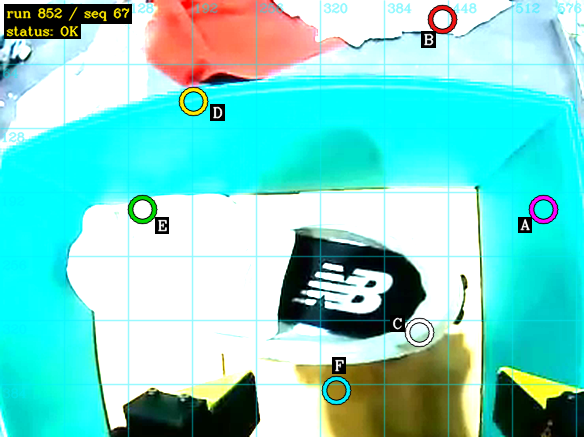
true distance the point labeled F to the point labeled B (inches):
56.0
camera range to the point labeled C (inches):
5.0
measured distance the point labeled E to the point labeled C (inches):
8.2
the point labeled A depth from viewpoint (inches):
5.5
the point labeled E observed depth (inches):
9.4
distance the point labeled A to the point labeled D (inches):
7.2
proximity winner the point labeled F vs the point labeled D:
point labeled D
